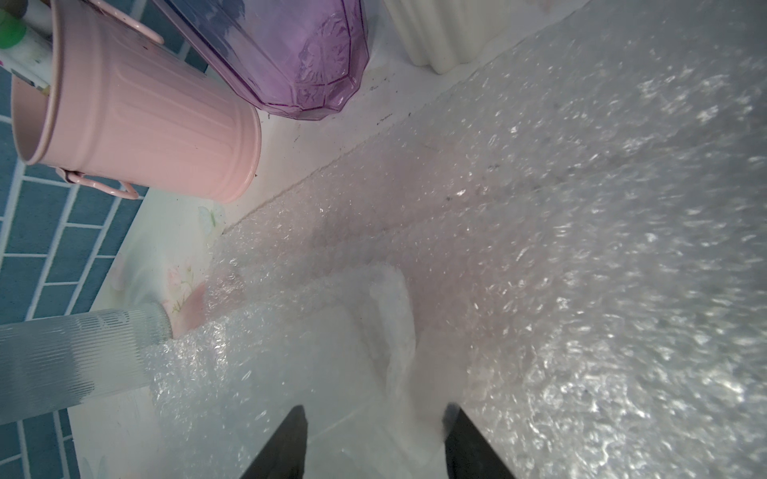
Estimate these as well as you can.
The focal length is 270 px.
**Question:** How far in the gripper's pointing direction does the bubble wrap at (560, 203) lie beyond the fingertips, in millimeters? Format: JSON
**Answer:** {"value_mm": 53}

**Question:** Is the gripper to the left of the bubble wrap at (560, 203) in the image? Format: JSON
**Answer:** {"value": true}

